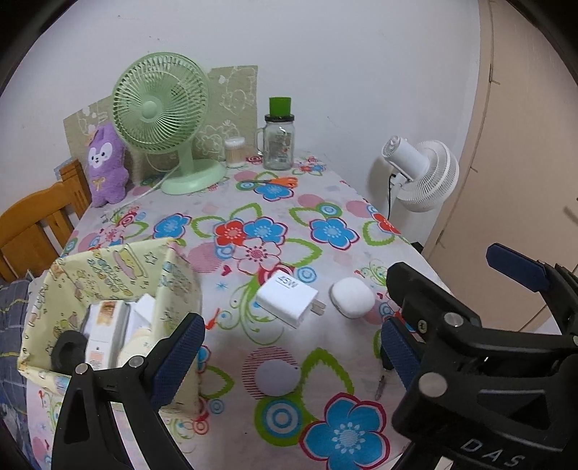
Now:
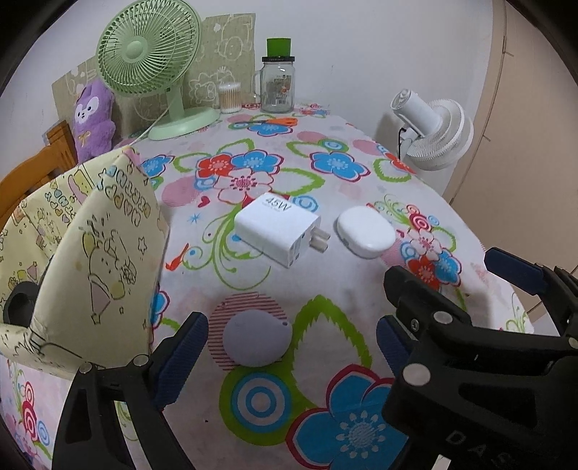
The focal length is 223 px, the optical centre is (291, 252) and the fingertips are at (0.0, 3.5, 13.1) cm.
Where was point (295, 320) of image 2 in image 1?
[302, 364]
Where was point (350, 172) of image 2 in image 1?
[343, 239]
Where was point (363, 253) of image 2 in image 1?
[350, 315]
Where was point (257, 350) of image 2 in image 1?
[278, 385]
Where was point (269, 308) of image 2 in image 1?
[284, 357]
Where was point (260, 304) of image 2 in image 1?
[278, 355]
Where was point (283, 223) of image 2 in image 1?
[292, 298]
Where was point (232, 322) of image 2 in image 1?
[260, 368]
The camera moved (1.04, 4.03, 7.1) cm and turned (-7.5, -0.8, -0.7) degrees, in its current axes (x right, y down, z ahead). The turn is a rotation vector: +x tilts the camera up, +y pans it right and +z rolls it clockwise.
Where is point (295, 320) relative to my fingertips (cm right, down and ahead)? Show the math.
In image 1: (302, 364)
Lens distortion: too large to triangulate
Estimated depth ≈ 14.7 cm
Right of the camera = (x − centre x) × depth / focal length = (295 − 291) × 14.7 / 223 = 0.3 cm
Down from the camera = (y − centre y) × depth / focal length = (320 − 252) × 14.7 / 223 = 4.5 cm
From the fingertips = (right, down, depth) − fingertips = (0.3, 4.5, 14.7) − (0.0, 3.5, 13.1) = (0.3, 1.0, 1.6) cm
Between the fingers? maybe
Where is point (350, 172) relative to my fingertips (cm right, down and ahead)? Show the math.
In image 1: (343, 239)
Lens distortion: too large to triangulate
Estimated depth ≈ 26.9 cm
Right of the camera ≈ 7.8 cm
Down from the camera ≈ -10.5 cm
From the fingertips = (right, down, depth) − fingertips = (7.8, -10.5, 26.9) − (0.0, 3.5, 13.1) = (7.8, -14.0, 13.8) cm
Between the fingers? no
